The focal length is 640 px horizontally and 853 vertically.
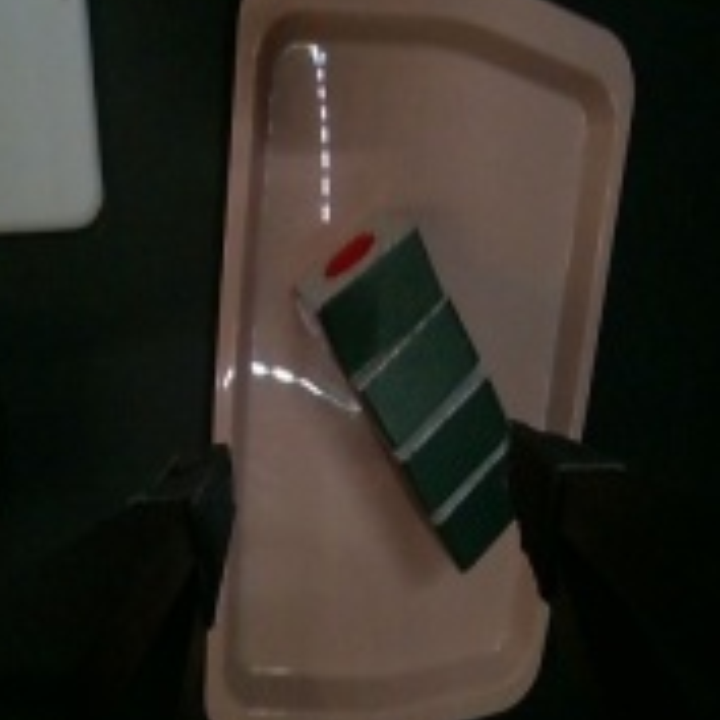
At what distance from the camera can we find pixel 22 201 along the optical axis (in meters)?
0.198

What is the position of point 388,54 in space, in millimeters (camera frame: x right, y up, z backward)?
(10, 79, -225)

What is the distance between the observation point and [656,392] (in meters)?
0.293

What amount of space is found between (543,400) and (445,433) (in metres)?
0.066

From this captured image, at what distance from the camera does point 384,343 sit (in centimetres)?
21.9

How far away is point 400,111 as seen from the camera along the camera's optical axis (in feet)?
0.754

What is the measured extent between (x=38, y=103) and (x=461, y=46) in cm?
14.2

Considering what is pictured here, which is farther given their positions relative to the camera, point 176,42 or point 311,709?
point 311,709

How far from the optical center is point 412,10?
21.8cm

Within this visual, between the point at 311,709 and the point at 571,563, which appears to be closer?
the point at 571,563

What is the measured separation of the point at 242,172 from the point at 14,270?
77 mm

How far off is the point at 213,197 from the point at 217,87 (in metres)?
0.027

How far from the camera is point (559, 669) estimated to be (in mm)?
309

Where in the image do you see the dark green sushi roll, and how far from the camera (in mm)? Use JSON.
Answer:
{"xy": [425, 384], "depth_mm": 224}

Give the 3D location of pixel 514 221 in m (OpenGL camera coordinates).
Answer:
(0.060, 0.040, -0.252)

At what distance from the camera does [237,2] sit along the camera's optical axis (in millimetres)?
207

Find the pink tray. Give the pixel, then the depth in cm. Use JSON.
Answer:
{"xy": [307, 644], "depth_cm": 26.4}

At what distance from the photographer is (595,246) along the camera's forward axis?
25.3cm

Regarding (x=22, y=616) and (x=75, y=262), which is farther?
(x=75, y=262)
